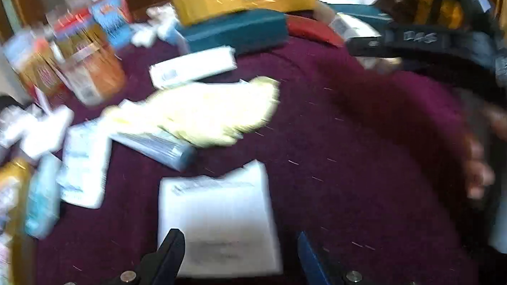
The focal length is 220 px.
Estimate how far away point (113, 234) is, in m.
0.14
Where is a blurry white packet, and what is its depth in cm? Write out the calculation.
Pixel: (218, 223)
Edges: (157, 236), (273, 216)
Span in pixels = sqrt((273 - 157)^2 + (236 - 216)^2) = 118 px
True span ≈ 8.0 cm
Distance = focal length * true span / span in pixels = 220 * 8.0 / 118 = 14.9 cm
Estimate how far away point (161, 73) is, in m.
0.21
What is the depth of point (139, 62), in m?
0.29
